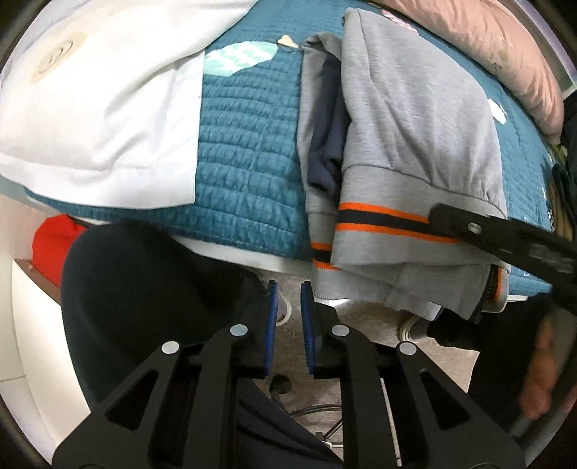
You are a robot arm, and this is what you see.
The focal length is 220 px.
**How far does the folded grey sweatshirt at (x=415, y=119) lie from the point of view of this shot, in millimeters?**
approximately 150 mm

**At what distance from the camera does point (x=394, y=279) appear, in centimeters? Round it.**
approximately 16 cm

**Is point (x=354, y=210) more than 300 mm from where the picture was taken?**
nope

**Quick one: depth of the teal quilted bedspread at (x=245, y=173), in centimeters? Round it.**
approximately 18 cm

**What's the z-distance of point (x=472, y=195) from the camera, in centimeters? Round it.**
approximately 14 cm

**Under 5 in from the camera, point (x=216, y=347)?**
yep

